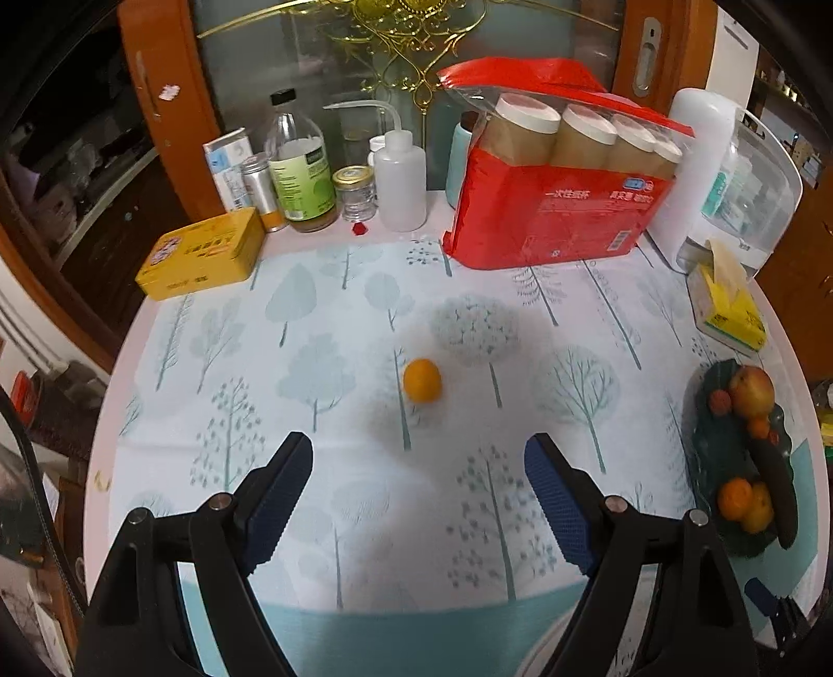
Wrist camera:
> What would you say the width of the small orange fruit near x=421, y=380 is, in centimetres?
3.3 cm wide.
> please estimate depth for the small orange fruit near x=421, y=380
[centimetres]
25.2 cm, roughly.
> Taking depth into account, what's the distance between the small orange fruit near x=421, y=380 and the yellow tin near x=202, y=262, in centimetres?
Somewhere around 30.7 cm.
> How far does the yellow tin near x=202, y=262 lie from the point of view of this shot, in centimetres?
Its depth is about 32.2 cm.
